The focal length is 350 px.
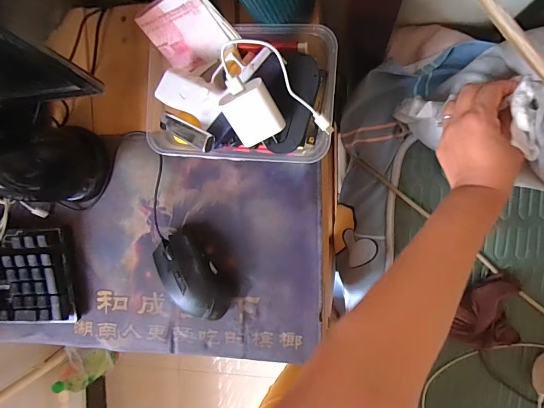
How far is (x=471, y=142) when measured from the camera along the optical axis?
0.336 m

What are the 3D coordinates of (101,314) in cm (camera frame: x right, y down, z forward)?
(-22.9, 14.9, 49.3)

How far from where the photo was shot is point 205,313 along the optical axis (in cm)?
43.3

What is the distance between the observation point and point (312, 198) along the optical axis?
0.419 m

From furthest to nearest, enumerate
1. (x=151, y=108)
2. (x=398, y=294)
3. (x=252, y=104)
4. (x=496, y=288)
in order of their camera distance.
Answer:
(x=496, y=288) → (x=151, y=108) → (x=252, y=104) → (x=398, y=294)

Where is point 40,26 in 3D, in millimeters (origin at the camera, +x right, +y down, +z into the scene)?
(-284, -219, 452)

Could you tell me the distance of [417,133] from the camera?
0.542 metres

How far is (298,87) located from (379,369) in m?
0.266

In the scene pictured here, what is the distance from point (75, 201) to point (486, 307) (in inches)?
23.98

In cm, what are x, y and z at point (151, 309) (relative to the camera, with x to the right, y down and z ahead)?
(-15.8, 13.9, 47.7)

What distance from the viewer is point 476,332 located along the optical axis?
527 mm

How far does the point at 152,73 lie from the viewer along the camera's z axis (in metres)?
0.413

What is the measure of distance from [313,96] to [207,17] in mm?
136

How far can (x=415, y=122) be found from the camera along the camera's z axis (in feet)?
1.759

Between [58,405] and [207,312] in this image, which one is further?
[58,405]

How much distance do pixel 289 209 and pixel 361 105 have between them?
23.6 centimetres

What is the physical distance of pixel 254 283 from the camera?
44.5cm

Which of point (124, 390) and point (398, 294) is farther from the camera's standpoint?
point (124, 390)

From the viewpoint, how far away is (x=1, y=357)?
2.759ft

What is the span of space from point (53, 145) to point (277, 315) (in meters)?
0.334

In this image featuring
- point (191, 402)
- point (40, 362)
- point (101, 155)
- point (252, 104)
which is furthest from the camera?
point (191, 402)

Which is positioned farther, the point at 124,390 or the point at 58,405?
the point at 124,390

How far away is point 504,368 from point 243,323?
44.5 cm
